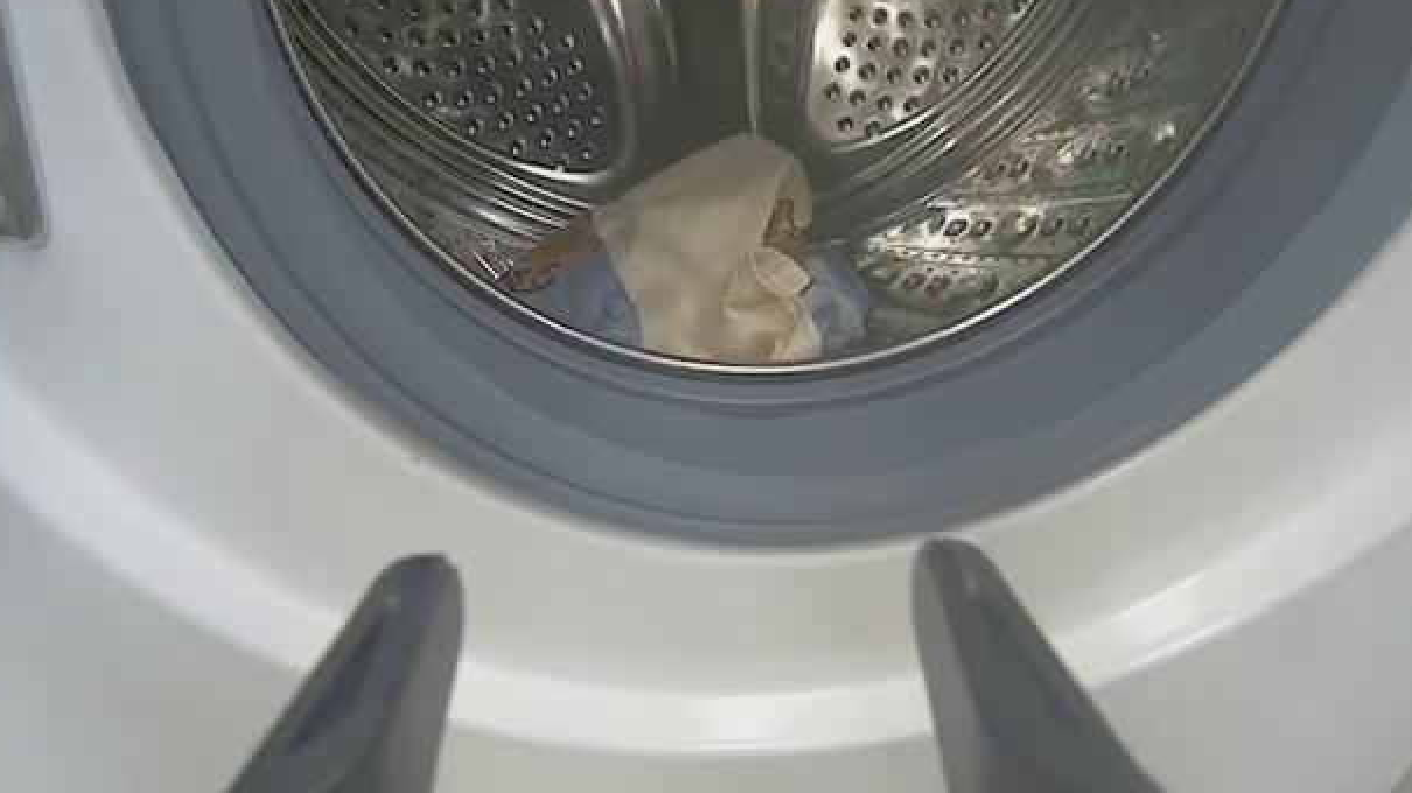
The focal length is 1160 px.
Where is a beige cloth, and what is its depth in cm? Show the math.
Position in the image: (703, 222)
Opposite edges: (635, 308), (799, 235)
Size in the image = √((799 − 635)² + (308 − 235)²) = 180 px
True size ≈ 7.3 cm
Depth = focal length × true size / size in the image = 1160 × 7.3 / 180 = 47.0 cm
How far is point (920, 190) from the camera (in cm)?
67.8
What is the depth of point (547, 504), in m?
0.329
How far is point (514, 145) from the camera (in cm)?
67.1
